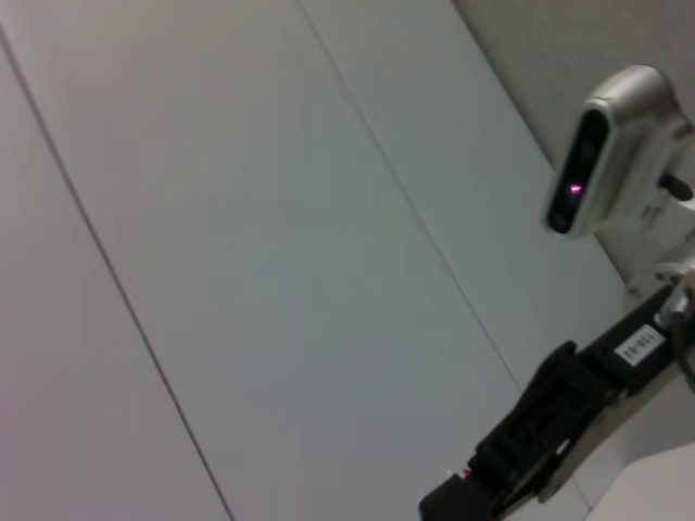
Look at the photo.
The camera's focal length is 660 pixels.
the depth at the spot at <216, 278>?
Looks like 20.7 inches.
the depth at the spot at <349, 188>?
Looks like 25.5 inches.
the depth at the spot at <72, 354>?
Looks like 17.2 inches.
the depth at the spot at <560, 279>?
Looks like 29.9 inches.
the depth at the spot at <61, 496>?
Looks like 15.6 inches.
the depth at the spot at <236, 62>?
Looks like 25.1 inches.
